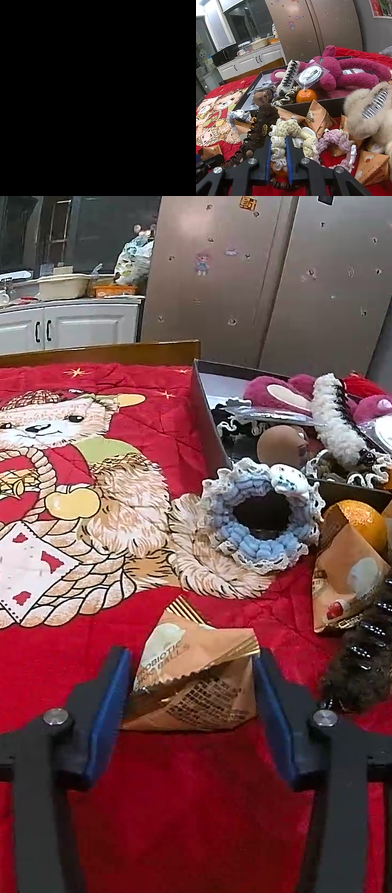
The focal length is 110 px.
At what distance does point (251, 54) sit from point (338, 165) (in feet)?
5.916

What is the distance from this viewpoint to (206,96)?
1.575 feet

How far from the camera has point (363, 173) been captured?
0.262ft

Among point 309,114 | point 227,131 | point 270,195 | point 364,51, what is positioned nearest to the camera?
point 270,195

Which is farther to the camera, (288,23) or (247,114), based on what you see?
(288,23)

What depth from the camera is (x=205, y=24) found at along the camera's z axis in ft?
4.716

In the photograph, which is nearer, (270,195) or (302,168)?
(302,168)

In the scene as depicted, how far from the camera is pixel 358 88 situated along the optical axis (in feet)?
0.700

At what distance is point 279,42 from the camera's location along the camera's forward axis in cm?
150.3

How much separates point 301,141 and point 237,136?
0.151 m

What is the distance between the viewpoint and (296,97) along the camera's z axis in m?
0.206

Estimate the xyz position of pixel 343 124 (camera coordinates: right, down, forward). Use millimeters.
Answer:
(68, 34, 139)

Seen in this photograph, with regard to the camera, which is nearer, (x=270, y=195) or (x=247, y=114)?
(x=270, y=195)

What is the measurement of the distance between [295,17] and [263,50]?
0.791 metres

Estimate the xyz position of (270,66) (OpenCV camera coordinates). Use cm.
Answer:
(-12.9, -17.8, 61.9)

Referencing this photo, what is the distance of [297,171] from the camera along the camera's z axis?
2.58 inches

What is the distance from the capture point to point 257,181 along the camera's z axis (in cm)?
5.5

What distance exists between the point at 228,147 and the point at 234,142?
18mm

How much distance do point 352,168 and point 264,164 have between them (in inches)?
4.16

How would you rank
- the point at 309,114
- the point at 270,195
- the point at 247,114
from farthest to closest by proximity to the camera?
the point at 247,114, the point at 309,114, the point at 270,195

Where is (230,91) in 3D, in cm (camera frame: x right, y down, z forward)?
(-26.2, -3.4, 42.1)

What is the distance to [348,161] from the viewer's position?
0.104 meters

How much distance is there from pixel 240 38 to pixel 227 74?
79.0 cm
